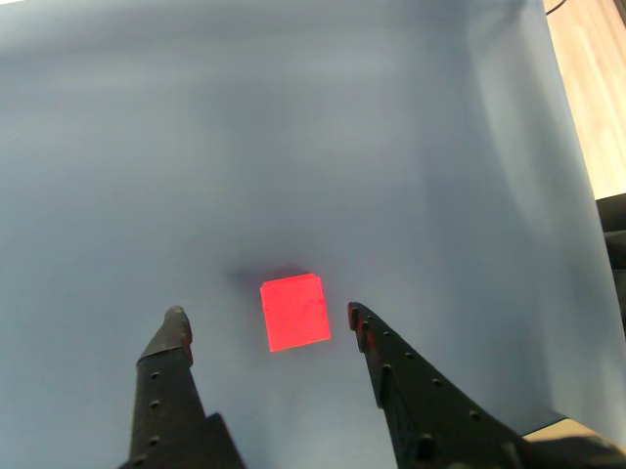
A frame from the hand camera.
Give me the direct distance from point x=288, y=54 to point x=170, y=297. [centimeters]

About 19.5 centimeters.

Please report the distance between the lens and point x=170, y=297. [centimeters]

Maybe 16.2 centimeters.

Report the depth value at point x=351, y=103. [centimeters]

I'd say 19.1 centimeters.

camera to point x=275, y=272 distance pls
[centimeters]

Close to 17.5 centimeters.

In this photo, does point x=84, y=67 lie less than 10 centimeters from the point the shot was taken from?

no

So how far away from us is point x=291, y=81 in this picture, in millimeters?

It's roughly 183 millimeters from the lens.

